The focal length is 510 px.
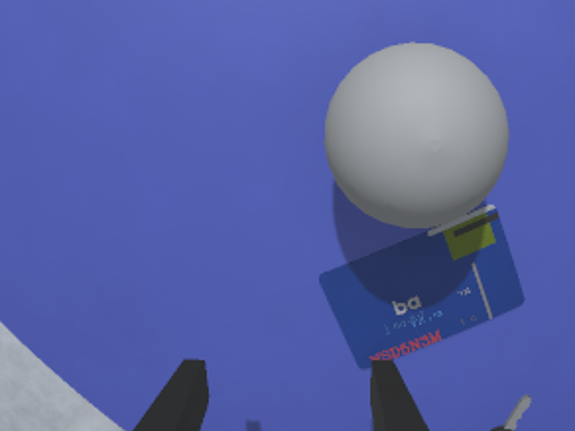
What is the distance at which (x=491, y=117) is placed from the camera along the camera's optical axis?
14.9 centimetres

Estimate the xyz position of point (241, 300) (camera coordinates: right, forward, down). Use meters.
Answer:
(-0.021, 0.234, 0.039)

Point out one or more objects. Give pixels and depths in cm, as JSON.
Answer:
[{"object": "card", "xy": [424, 288], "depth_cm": 22.5}, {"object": "ball", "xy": [416, 136], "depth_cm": 14.5}]

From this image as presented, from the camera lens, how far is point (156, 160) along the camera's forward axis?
22.1 cm

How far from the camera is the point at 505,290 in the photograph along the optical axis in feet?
0.73

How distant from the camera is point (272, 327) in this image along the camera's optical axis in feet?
0.77

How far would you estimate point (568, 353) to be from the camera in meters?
0.23

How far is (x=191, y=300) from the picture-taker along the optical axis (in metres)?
0.24

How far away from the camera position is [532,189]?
0.691 ft

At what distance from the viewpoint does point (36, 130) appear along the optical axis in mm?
223
